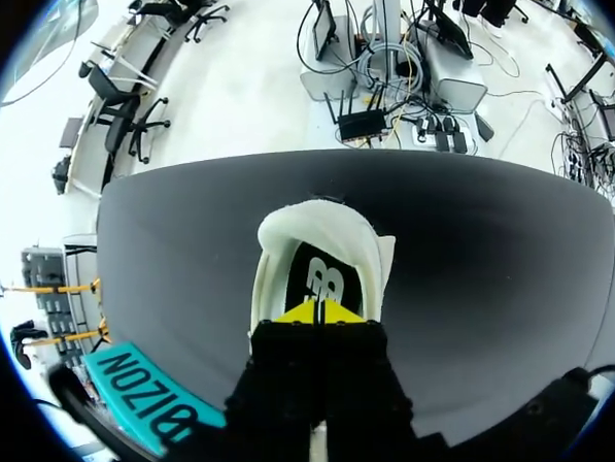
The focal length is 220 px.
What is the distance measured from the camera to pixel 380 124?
0.794 meters

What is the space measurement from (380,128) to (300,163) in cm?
74.7

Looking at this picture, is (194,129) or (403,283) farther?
(194,129)

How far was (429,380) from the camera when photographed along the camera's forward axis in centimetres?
16.4

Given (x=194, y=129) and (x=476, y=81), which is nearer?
(x=476, y=81)

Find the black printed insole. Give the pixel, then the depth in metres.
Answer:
[327,277], 0.148 metres

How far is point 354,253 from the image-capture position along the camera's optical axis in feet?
0.342

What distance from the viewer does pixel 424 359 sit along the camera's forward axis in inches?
6.63

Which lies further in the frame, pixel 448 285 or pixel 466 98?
pixel 466 98

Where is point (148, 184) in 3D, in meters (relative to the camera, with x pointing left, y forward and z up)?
(0.293, 0.315, 0.082)

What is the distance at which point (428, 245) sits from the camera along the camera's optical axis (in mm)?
175

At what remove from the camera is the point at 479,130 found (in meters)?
0.731

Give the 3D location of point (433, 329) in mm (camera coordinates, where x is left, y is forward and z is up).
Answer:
(-120, 168, -96)

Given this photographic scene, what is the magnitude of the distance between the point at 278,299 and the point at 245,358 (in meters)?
0.159

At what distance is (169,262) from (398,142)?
34.20 inches

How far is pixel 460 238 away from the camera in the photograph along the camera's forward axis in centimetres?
16.4

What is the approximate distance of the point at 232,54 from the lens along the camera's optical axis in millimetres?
1320

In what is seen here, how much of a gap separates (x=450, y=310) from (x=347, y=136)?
2.730 feet
